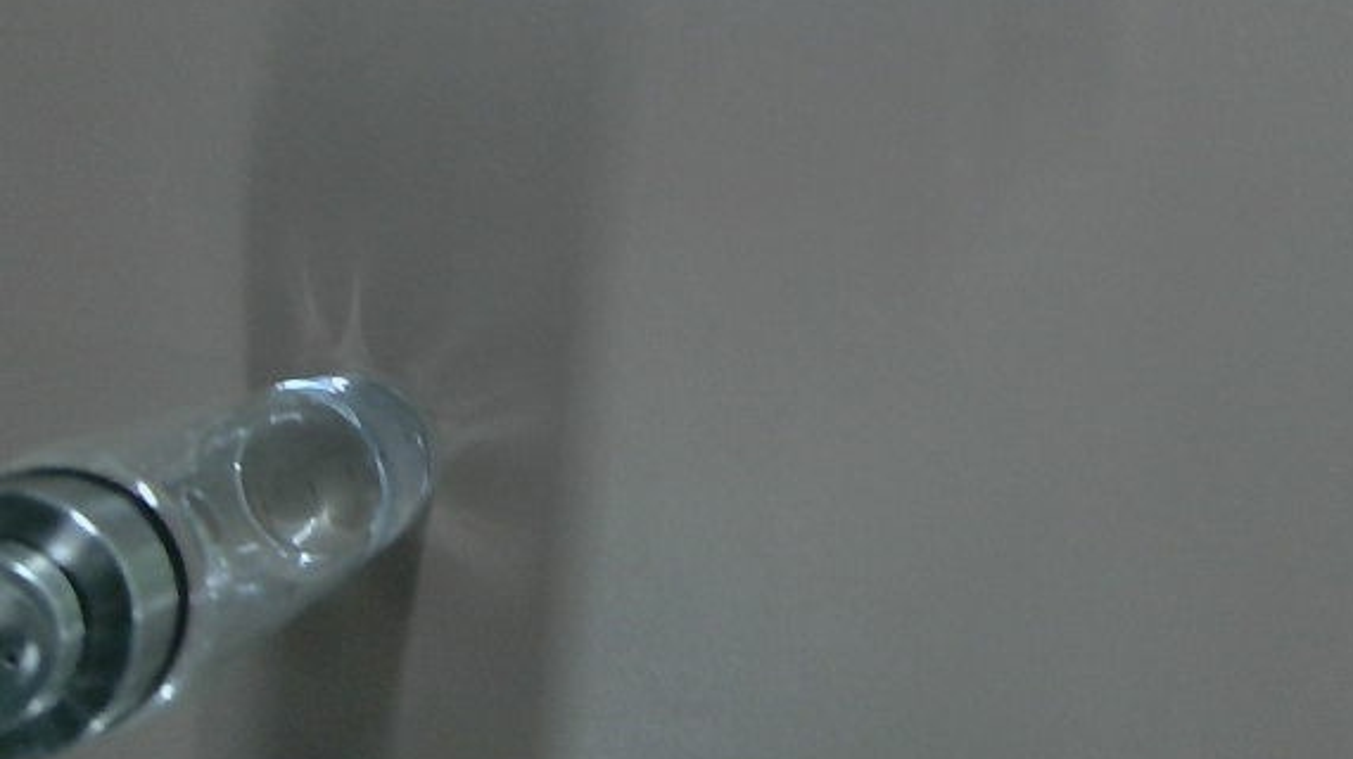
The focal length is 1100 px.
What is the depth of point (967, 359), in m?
0.362
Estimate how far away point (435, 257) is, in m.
0.359
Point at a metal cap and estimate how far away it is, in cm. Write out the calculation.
Position in the image: (91, 579)
Endpoints: (92, 477), (92, 734)
Size in the image = 734 - 477 = 257 px
True size: about 4.5 cm
Depth = focal length * true size / size in the image = 1100 * 4.5 / 257 = 19.3 cm
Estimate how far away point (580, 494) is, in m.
0.360
